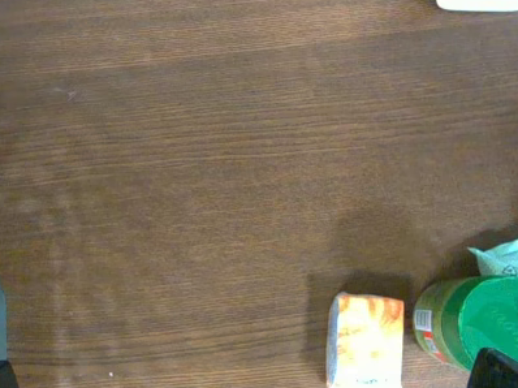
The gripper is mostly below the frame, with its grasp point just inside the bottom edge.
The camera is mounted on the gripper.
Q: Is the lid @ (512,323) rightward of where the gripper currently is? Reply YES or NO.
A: YES
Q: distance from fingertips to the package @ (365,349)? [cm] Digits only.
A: 24.8
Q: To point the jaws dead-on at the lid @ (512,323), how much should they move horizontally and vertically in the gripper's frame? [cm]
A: right: 17.4 / down: 9.3
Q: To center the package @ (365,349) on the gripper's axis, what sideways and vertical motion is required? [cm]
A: right: 9.8 / down: 14.5
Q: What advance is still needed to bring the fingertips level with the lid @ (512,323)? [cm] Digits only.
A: 14.1
